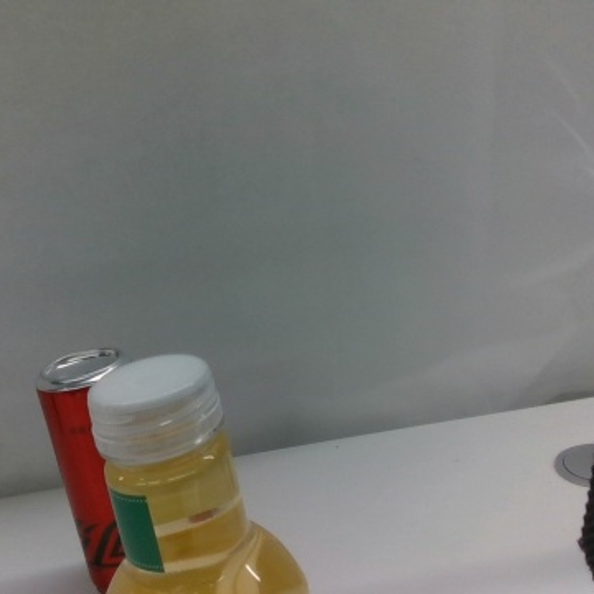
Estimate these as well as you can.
(1) Taking x to grow rightward, would the offset dx = x_object - x_centre for the red can @ (78, 370) be positive or negative?
(A) negative (B) positive
Solution: A
(2) Which appears later when sweeping across the photo from left to right, the red can @ (78, 370) or the bottle @ (198, 551)?
(A) the red can (B) the bottle
Solution: B
